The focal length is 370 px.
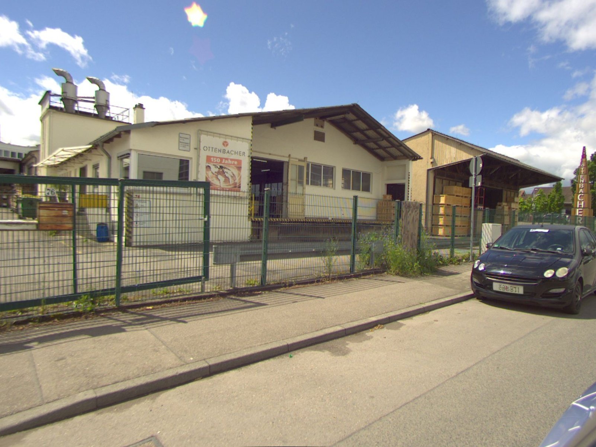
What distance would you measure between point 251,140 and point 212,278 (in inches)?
344

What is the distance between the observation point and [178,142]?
499 inches

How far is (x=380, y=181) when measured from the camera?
24357 mm

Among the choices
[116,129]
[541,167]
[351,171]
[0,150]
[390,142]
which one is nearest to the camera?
[116,129]

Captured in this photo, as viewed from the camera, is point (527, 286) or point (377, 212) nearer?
point (527, 286)

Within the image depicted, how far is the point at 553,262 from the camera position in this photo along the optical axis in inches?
247

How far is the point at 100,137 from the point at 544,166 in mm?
39080

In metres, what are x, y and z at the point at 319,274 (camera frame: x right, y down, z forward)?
(0.47, 1.04, 7.92)

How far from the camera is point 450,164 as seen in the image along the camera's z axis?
28310 mm

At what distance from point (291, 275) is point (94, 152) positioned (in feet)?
39.7

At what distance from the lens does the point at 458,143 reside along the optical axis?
25234 millimetres

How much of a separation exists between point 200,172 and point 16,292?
8588 millimetres

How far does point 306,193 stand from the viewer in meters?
20.0

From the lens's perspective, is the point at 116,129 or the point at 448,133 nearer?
the point at 116,129

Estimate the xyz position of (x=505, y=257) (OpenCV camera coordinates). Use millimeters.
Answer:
(3761, 600, 6821)

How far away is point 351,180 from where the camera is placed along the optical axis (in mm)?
22594

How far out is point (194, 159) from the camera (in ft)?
43.9

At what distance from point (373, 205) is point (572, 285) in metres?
18.0

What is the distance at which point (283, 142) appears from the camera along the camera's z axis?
1885cm

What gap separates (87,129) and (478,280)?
80.7ft

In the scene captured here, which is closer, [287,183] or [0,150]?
[287,183]

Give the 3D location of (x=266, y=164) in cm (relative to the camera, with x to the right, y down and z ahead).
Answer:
(-233, -424, 2746)

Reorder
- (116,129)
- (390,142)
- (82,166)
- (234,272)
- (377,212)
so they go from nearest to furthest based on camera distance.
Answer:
(234,272) < (116,129) < (82,166) < (390,142) < (377,212)
